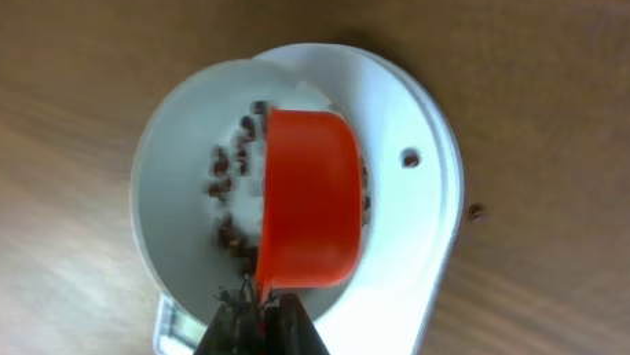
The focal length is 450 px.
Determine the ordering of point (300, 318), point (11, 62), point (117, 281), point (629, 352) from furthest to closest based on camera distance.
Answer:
point (11, 62)
point (117, 281)
point (629, 352)
point (300, 318)

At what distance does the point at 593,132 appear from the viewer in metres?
0.216

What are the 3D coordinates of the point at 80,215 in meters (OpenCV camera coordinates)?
(-0.187, 0.030, 0.340)

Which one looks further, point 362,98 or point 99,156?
point 99,156

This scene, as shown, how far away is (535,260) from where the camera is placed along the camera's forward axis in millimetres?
225

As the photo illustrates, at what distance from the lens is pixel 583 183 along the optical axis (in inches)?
8.56

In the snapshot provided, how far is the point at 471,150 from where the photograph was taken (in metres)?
0.234

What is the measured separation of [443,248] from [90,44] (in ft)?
0.985

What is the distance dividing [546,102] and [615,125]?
2.9 centimetres

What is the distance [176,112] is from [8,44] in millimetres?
287

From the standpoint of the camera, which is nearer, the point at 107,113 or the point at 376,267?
the point at 376,267

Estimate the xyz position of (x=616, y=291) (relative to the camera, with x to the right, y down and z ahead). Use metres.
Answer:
(0.133, 0.050, 0.214)

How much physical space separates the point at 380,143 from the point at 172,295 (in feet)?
0.387

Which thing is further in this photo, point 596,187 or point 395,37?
point 395,37

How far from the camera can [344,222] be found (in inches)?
5.00

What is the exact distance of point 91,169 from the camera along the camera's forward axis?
33.5cm

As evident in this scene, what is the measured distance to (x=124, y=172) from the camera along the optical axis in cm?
32.3

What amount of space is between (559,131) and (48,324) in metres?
0.390

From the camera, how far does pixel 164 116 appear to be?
8.05 inches

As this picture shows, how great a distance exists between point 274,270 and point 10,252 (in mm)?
368

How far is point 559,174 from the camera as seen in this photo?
0.725ft

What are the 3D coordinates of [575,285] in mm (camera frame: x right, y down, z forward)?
(119, 49, 220)

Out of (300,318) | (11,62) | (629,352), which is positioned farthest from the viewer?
(11,62)
